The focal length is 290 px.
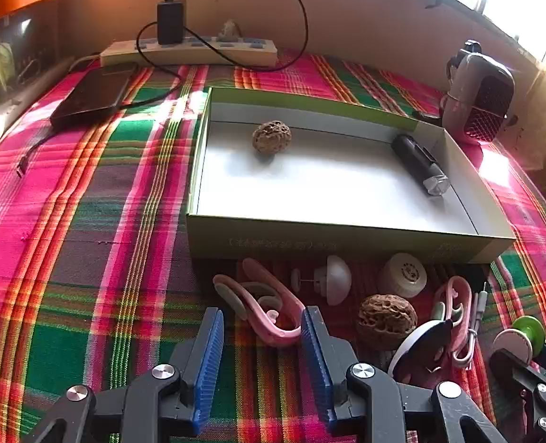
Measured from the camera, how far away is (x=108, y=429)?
5.6cm

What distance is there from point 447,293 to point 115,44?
1.677 ft

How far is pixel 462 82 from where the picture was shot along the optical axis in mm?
284

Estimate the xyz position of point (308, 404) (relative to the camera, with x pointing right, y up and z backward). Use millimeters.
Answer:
(17, -85, -116)

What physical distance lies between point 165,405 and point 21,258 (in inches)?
5.96

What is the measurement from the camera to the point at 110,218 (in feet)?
0.55

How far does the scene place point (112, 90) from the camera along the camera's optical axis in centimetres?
25.6

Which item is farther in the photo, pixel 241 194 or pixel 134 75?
pixel 134 75

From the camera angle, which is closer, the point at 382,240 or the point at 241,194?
the point at 382,240

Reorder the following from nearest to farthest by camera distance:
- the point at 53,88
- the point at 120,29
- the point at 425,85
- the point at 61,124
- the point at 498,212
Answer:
1. the point at 498,212
2. the point at 61,124
3. the point at 53,88
4. the point at 120,29
5. the point at 425,85

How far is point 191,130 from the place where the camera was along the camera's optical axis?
0.773ft

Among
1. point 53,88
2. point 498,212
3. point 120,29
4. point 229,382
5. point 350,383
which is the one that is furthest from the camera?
point 120,29

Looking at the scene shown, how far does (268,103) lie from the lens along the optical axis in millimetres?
238

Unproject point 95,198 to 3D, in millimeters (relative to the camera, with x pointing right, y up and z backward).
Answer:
(-122, 18, -175)

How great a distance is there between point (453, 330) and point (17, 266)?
27.2 cm

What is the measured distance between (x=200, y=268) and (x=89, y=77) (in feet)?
1.03

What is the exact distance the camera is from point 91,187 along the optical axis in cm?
18.1

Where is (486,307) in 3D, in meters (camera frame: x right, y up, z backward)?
(0.161, -0.060, -0.168)

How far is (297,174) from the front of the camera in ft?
0.71

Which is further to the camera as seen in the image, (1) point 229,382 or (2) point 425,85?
(2) point 425,85

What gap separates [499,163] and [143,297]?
0.48m

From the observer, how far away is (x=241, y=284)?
14.3 cm

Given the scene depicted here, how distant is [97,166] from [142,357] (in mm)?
153
